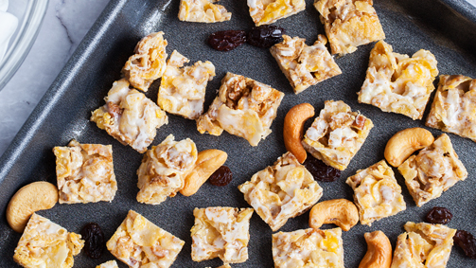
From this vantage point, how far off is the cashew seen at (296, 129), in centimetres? 37.9 centimetres
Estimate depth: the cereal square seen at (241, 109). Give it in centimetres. 37.5 centimetres
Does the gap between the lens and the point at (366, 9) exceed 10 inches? yes
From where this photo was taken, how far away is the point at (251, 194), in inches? 14.8 inches
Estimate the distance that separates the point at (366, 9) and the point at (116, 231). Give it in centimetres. 12.8 centimetres
